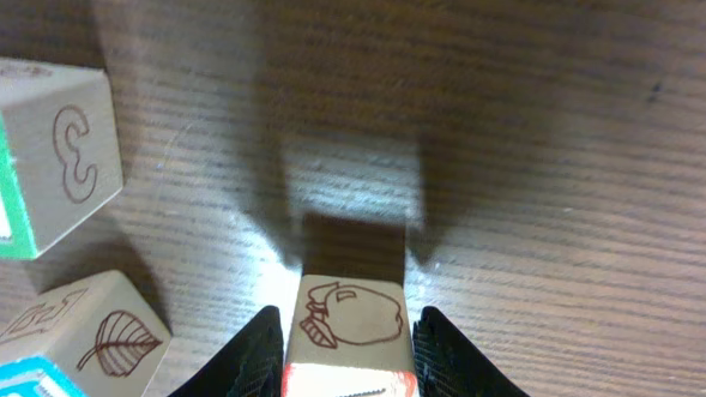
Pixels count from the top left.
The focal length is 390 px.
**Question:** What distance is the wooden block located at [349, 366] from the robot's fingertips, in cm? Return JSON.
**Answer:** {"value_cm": 1.5}

